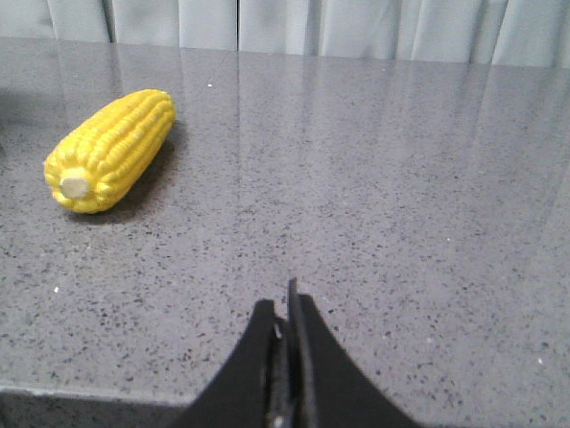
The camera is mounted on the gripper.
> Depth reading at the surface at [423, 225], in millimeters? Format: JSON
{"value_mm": 305}
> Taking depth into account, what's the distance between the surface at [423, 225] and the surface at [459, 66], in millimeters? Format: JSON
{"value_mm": 495}
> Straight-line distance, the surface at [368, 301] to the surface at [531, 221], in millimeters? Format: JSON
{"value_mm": 150}
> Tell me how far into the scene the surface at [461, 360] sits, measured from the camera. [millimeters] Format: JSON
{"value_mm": 210}
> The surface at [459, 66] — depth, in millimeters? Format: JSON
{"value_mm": 710}
